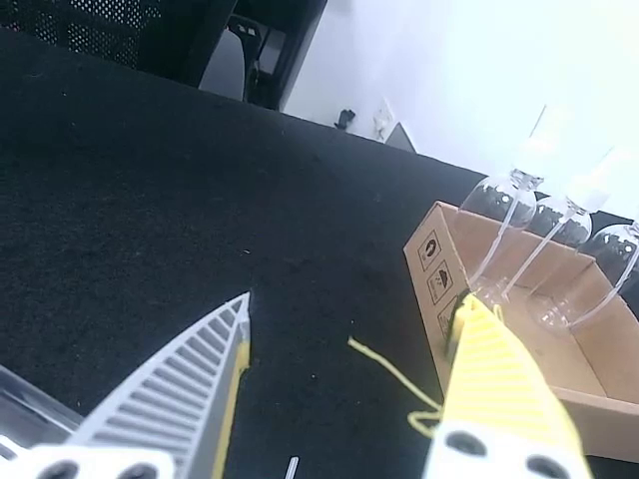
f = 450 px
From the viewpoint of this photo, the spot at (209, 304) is ten inches away.
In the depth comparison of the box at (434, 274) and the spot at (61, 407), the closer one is the spot at (61, 407).
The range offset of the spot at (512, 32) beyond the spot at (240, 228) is twenty-nine inches.
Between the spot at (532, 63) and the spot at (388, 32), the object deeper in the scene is the spot at (388, 32).
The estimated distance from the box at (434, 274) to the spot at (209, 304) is six inches.
